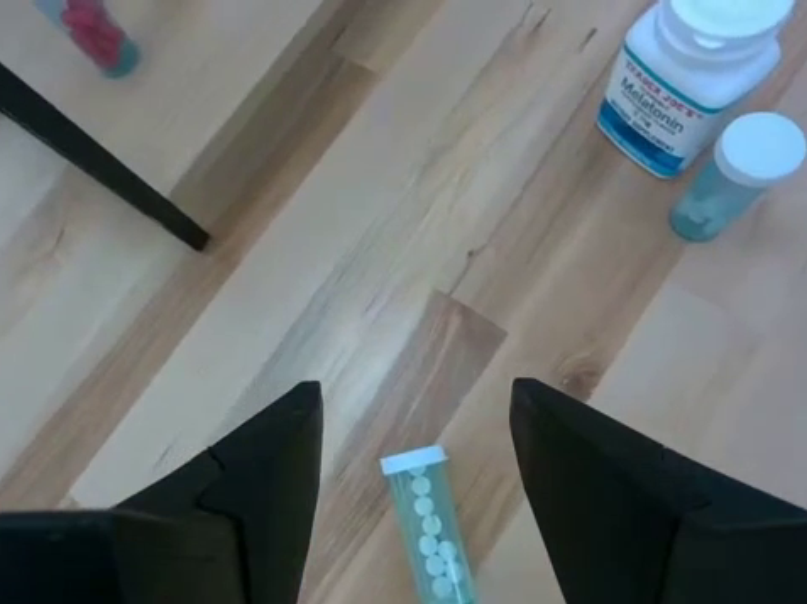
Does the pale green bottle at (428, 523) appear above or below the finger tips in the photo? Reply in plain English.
The pale green bottle at (428, 523) appears below the finger tips in the photo.
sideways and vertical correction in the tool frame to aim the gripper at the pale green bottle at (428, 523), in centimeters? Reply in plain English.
The alignment correction needed for the pale green bottle at (428, 523) in the gripper's frame is 1.4 cm right and 9.7 cm down.
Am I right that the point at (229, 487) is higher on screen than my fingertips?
No.
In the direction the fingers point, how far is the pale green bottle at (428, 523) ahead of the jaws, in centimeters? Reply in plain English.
The remaining forward travel before the fingers are even with the pale green bottle at (428, 523) is 7.7 cm.
